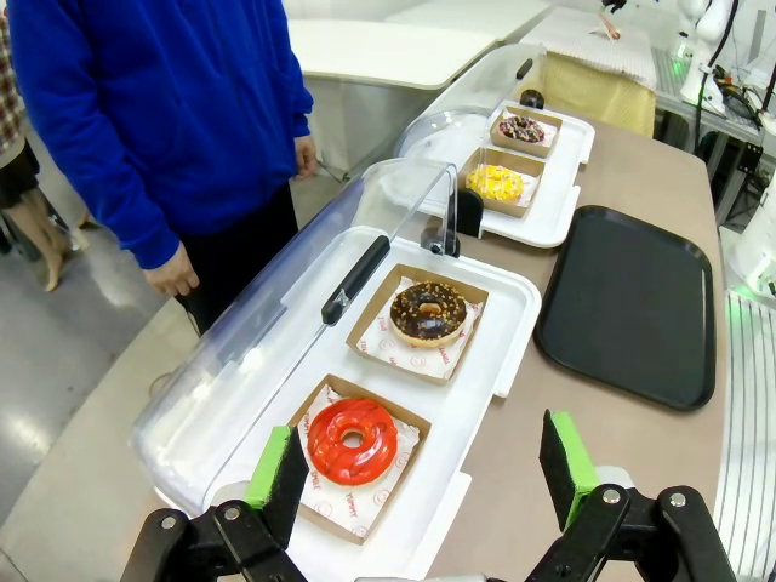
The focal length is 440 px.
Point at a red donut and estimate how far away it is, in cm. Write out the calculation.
Position in the image: (348, 466)
Endpoints: (308, 441), (397, 441)
Span in the image = 397 - 308 = 89 px
Physical span ≈ 8.8 cm
Distance = focal length × physical span / span in the image = 440 × 8.8 / 89 = 43.5 cm
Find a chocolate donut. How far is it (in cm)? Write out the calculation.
Position in the image: (429, 309)
Endpoints: (391, 315), (464, 315)
Span in the image = 464 - 391 = 73 px
Physical span ≈ 9.0 cm
Distance = focal length × physical span / span in the image = 440 × 9.0 / 73 = 54.2 cm
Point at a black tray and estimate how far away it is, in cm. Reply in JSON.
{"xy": [626, 320], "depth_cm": 54.6}
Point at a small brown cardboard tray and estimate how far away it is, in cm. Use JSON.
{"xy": [473, 294], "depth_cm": 55.7}
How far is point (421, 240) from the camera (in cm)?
60.3
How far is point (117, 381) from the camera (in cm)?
153.7
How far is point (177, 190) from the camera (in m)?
0.664
